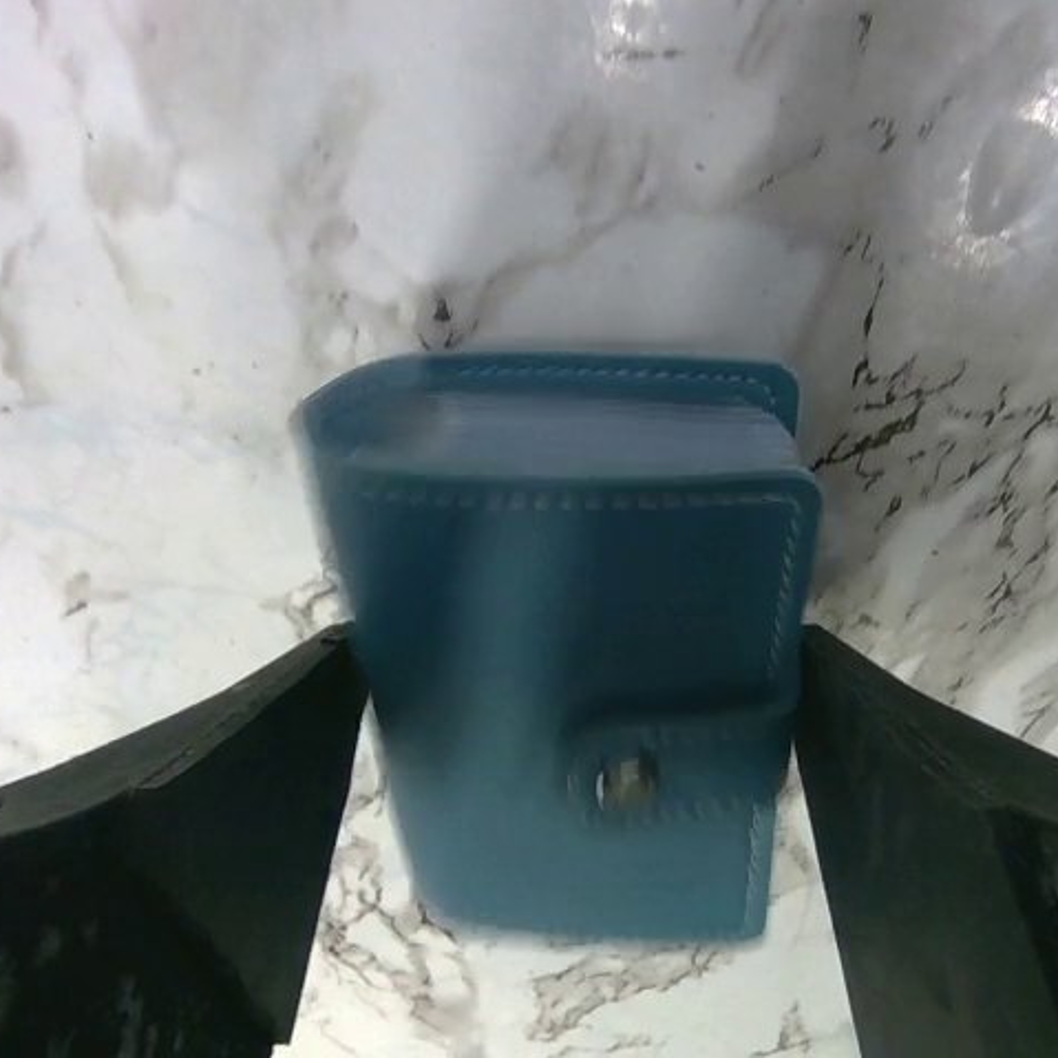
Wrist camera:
Find the true width of the card holder at 570,537. Reply in plain English. The width of the card holder at 570,537 is 2.5 in.
Report the longest visible dimension of the card holder at 570,537. Reply in plain English. The longest measurement of the card holder at 570,537 is around 3.9 in.
From where this photo was taken, how far away is the card holder at 570,537? Reply in plain English. The z-distance from the camera to the card holder at 570,537 is 4.4 in.
